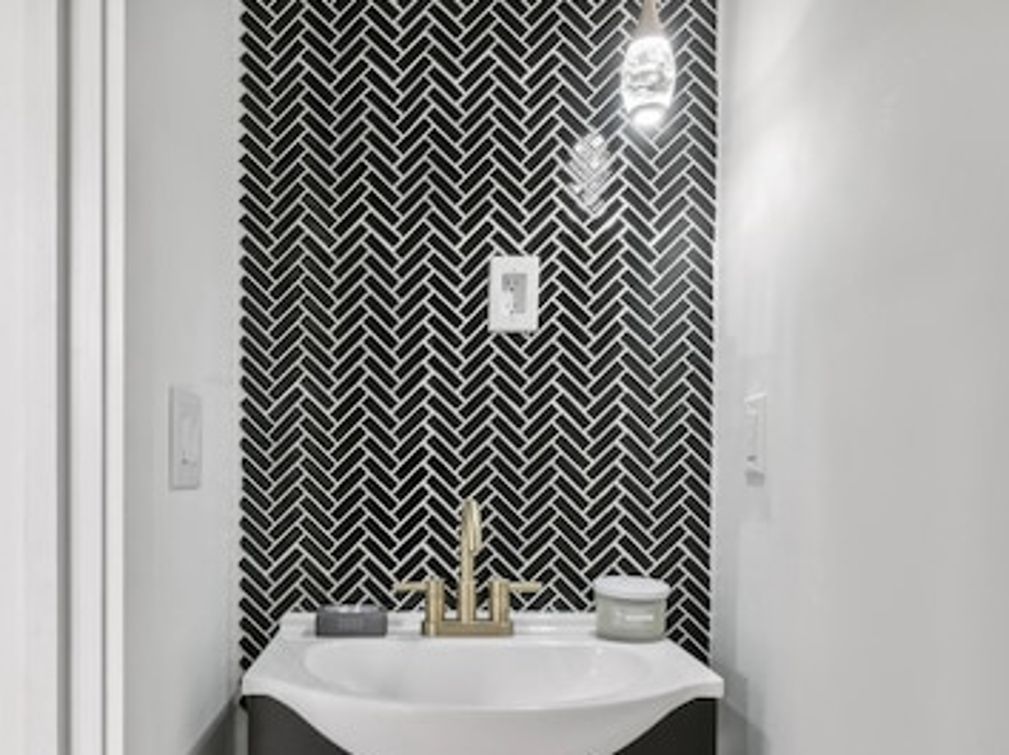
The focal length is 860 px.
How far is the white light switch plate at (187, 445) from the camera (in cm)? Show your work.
Endpoints: (185, 388), (185, 491)
True span ≈ 15.1 cm
Span in pixels = 491 - 388 = 103 px
Depth = focal length × true span / span in pixels = 860 × 15.1 / 103 = 126.1 cm
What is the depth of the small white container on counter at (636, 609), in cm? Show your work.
Endpoints: (594, 608), (668, 608)
True span ≈ 13.0 cm
Span in pixels = 668 - 594 = 74 px
Depth = focal length × true span / span in pixels = 860 × 13.0 / 74 = 151.1 cm
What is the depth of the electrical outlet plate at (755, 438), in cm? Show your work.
Endpoints: (755, 393), (755, 484)
True span ≈ 15.1 cm
Span in pixels = 484 - 393 = 91 px
Depth = focal length × true span / span in pixels = 860 × 15.1 / 91 = 142.7 cm
